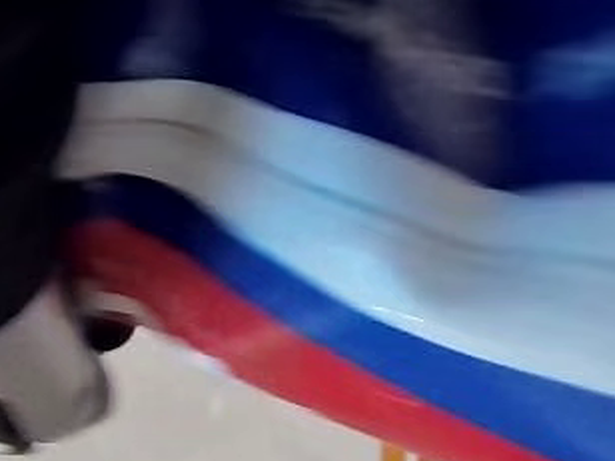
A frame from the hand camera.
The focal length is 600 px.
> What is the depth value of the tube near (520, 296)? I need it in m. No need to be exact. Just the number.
0.07
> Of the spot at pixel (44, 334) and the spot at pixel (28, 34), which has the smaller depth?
spot at pixel (28, 34)
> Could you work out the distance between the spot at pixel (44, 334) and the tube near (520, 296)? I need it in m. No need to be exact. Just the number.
0.07
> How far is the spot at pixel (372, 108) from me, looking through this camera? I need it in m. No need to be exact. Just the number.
0.07
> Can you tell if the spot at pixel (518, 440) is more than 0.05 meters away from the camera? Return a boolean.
True
